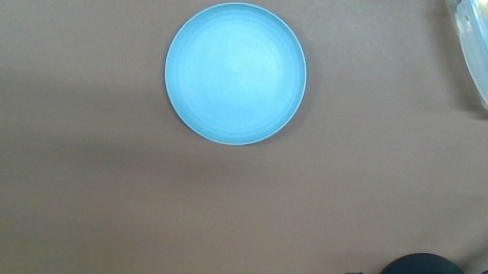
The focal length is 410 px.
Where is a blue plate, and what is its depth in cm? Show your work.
Location: (235, 61)
Opposite edges: (235, 3), (235, 144)
Apparent span = 144 - 3 = 141 px
Real span ≈ 20.1 cm
Distance from the camera = focal length × real span / apparent span = 410 × 20.1 / 141 = 58.4 cm
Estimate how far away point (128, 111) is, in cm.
60.6
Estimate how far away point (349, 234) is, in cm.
63.3
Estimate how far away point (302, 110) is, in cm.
60.1
